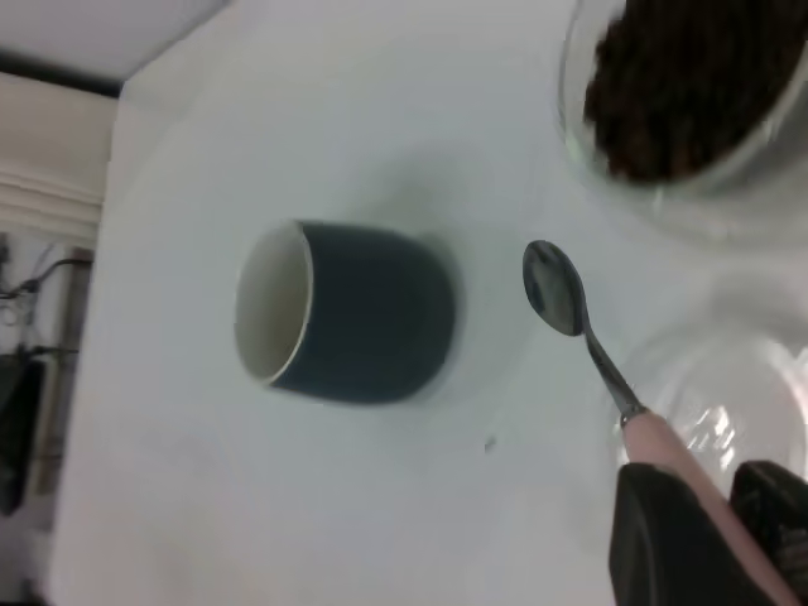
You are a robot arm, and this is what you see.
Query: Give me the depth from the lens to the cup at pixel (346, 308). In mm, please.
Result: About 351 mm.
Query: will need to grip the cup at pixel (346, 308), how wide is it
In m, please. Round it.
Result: roughly 0.11 m
